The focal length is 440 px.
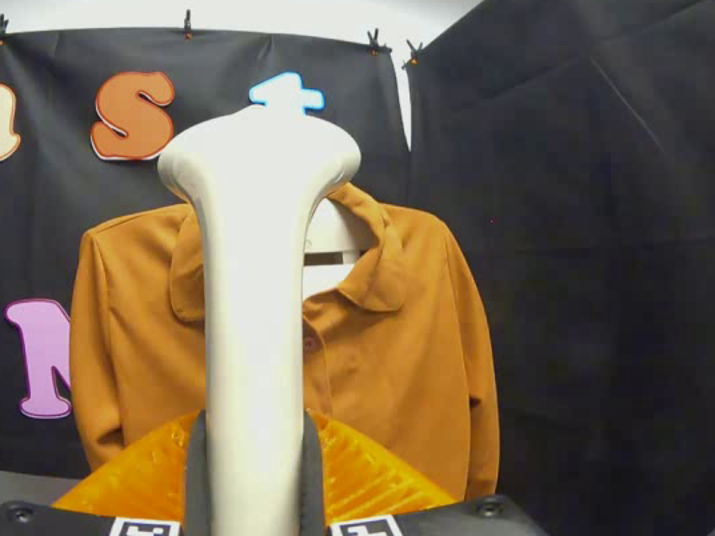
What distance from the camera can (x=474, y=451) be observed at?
44.0 centimetres

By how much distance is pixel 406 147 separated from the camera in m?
1.21

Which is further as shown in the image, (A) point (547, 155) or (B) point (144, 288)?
(A) point (547, 155)

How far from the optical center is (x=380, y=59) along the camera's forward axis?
3.955 feet

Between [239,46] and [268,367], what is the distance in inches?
44.88

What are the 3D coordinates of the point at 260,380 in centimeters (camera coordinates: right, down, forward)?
(-2.6, 3.7, 11.8)

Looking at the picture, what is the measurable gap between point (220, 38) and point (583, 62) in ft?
2.91

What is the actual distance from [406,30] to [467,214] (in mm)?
815

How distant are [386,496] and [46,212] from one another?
0.92 m

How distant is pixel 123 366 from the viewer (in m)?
0.32

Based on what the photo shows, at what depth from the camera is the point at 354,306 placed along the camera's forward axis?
1.324ft

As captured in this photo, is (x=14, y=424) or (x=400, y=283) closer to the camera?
(x=400, y=283)

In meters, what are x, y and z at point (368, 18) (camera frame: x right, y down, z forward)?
(0.085, -0.928, 1.220)

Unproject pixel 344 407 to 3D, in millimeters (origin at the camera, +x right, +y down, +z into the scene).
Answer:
(-6, 149, 390)

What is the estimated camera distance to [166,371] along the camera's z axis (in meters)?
0.33

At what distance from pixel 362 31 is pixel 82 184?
999mm

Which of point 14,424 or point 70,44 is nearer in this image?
point 14,424

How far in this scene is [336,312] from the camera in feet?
1.30

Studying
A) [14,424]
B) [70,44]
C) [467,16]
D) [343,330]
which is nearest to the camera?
[343,330]

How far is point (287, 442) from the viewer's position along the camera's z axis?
111mm

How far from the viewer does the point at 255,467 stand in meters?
0.10

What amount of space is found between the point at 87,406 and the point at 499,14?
1.13 m

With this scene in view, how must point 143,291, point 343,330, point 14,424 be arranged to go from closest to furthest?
point 143,291 < point 343,330 < point 14,424
